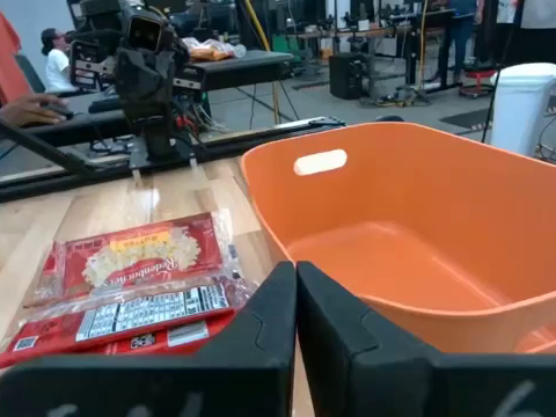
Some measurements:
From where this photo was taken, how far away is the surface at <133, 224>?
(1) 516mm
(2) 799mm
1

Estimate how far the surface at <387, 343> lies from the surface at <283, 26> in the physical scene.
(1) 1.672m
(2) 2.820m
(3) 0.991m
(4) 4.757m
4

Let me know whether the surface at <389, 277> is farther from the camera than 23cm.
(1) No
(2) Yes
2

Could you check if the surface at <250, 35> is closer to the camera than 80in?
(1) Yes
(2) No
1

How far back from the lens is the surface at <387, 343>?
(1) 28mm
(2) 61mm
2

